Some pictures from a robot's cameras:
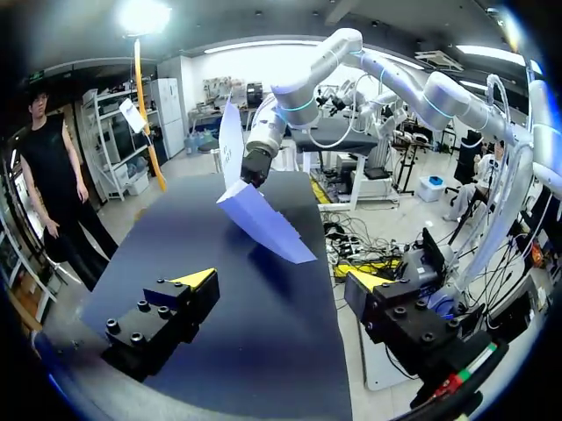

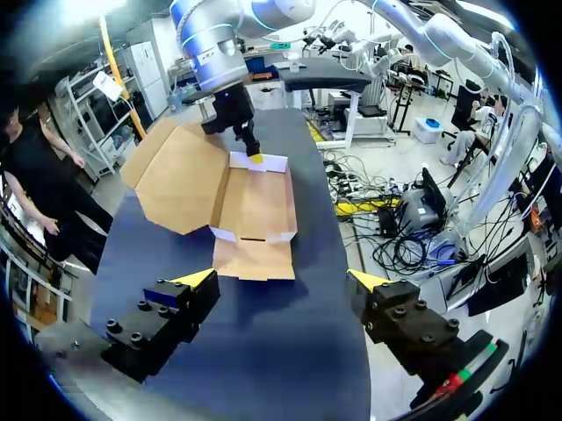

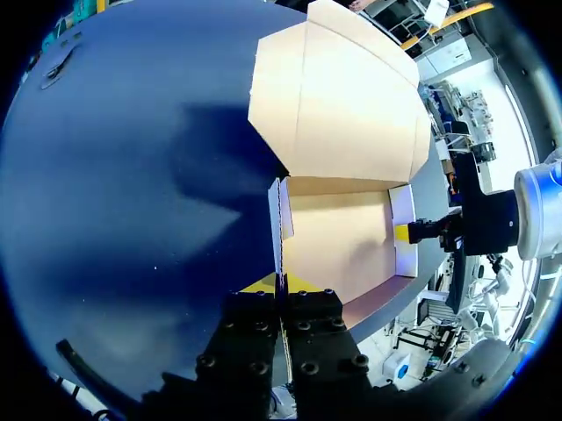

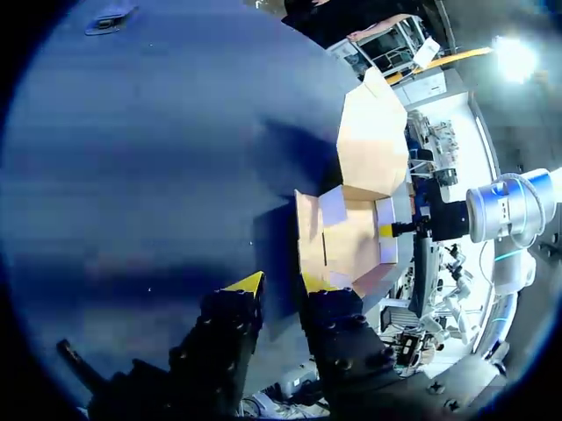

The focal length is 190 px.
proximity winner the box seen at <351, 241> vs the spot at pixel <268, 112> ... spot at pixel <268, 112>
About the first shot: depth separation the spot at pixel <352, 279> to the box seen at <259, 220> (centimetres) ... 13.8
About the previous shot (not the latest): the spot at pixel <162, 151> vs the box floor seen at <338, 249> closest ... spot at pixel <162, 151>
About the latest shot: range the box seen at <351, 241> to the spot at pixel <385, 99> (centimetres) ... 22.4
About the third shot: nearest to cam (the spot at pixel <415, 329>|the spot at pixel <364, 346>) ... spot at pixel <364, 346>
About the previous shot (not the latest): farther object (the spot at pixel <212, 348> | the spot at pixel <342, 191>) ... spot at pixel <342, 191>
